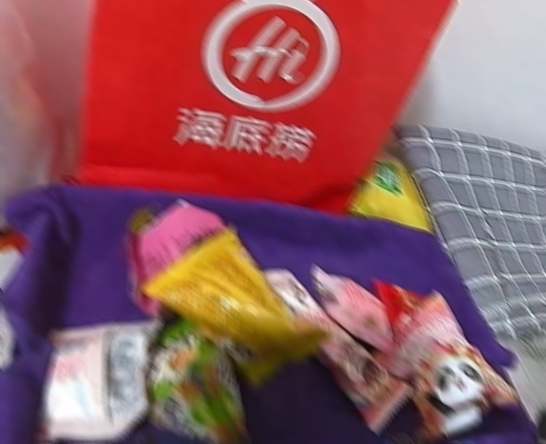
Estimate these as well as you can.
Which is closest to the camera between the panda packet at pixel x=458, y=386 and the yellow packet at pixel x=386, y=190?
panda packet
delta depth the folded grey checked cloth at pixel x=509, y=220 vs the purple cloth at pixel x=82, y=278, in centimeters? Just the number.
18.2
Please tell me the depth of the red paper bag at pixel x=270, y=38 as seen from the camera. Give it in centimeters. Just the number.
26.7
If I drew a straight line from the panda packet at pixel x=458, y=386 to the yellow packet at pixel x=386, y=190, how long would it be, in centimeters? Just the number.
20.7
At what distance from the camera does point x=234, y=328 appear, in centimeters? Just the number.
21.3
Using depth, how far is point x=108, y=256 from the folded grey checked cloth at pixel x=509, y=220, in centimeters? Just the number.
41.7
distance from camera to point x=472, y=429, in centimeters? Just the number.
25.2
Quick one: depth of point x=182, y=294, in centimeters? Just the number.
21.5
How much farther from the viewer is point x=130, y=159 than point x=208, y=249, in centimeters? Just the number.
6.6
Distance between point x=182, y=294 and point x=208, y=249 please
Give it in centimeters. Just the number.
3.6
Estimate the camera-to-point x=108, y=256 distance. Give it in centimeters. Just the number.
29.7
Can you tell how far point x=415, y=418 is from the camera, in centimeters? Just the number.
26.7
